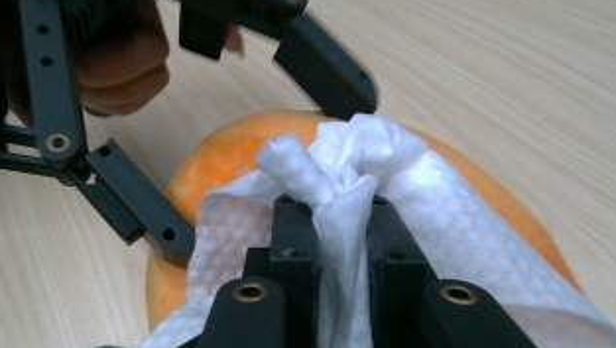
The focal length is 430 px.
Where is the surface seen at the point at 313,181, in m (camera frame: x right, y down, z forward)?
(0.001, 0.002, 0.093)

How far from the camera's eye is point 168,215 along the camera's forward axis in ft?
0.353

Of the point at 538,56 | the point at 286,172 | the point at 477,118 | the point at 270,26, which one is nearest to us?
the point at 286,172

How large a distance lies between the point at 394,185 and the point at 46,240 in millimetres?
198

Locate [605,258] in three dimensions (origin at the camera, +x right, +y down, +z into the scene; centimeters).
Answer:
(13.7, 3.9, 20.2)

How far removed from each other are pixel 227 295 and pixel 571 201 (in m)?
0.215

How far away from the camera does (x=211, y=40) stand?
16.7 cm

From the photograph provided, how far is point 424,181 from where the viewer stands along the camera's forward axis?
111mm

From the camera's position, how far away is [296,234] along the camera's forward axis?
8.0cm

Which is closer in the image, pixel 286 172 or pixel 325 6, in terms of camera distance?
pixel 286 172

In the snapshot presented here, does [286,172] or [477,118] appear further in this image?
[477,118]

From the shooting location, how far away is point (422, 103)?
0.914ft

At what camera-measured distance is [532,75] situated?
0.958ft

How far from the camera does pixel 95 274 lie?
0.206m

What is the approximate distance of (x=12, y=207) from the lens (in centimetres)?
23.6

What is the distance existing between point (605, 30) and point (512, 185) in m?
0.177

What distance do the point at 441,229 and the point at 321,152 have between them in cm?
3.4

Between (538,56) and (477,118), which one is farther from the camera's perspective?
(538,56)

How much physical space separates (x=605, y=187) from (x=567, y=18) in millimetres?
168

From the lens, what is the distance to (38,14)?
0.117 metres

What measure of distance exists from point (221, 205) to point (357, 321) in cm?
4.3

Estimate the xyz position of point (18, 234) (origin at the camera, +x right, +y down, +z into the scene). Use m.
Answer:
(-0.158, 0.033, 0.224)

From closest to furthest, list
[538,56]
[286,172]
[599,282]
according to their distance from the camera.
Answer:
[286,172]
[599,282]
[538,56]
